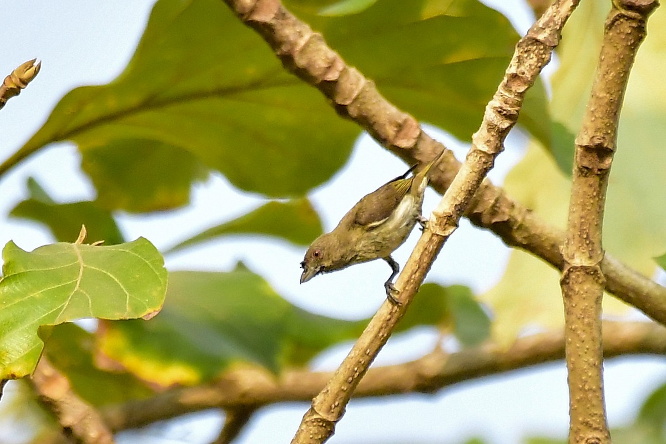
Out of the point at (665, 157) and the point at (474, 323), the one further from the camera is the point at (474, 323).
Between the point at (665, 157) and the bird at (372, 229), the distance is 13.5 centimeters.
The point at (452, 116) and the point at (252, 53) sit about 9.7 centimeters from each other.
From the viewpoint of this photo, the bird is 54.2 centimeters away.
Relative to the camera, the point at (452, 116) sits at a depth of 53.9 centimeters.
Seen from the camera, the point at (252, 53) lies at a depth of 53.5 centimeters.
